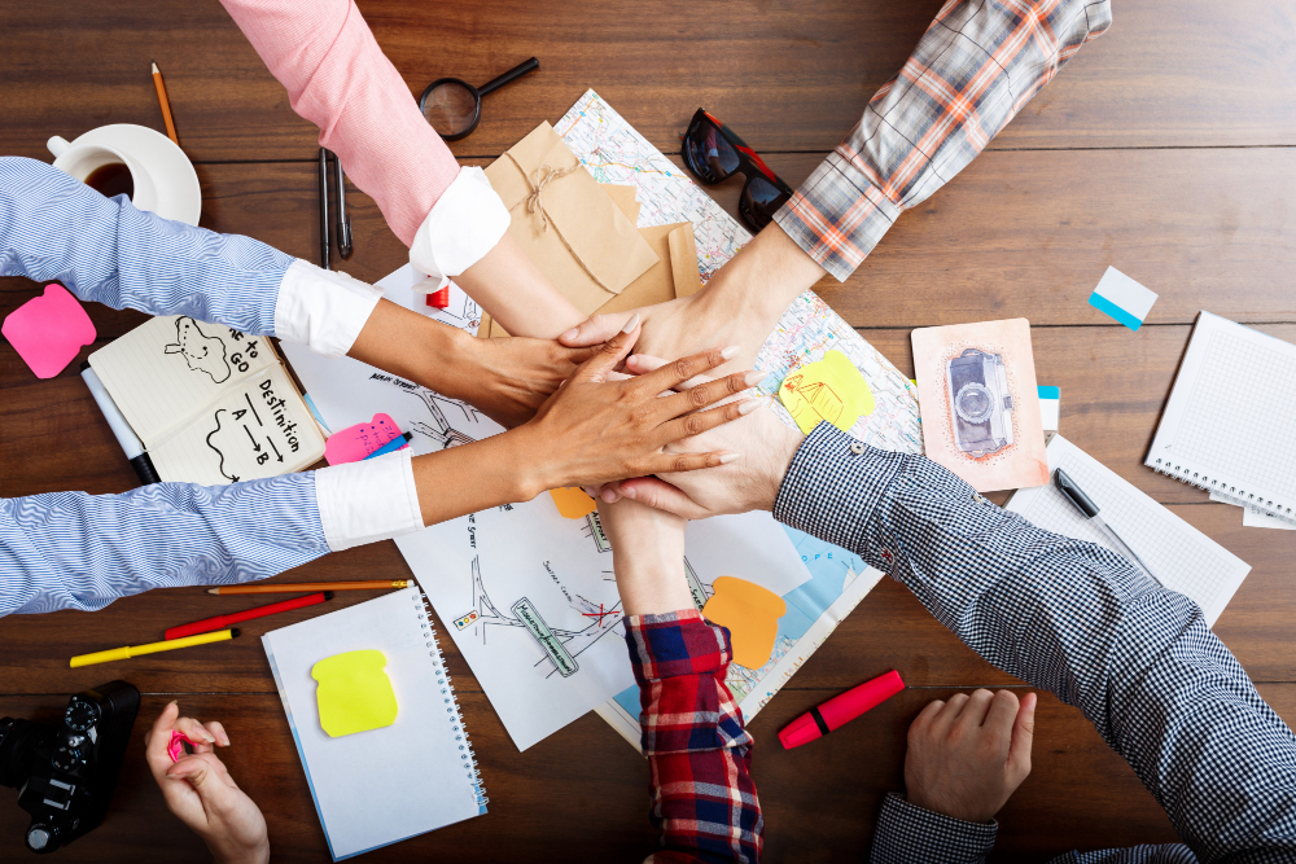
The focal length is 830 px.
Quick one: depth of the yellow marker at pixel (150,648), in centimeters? 74.1cm.
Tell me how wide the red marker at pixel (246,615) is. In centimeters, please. 0.8cm.
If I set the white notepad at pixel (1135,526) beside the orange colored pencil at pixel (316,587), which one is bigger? The white notepad.
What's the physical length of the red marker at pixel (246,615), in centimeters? 15.3cm.
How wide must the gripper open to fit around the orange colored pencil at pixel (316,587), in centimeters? 0.7cm.
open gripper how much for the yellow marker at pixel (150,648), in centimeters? 1.0cm.
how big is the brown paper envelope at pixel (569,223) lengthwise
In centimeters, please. 16.2cm.
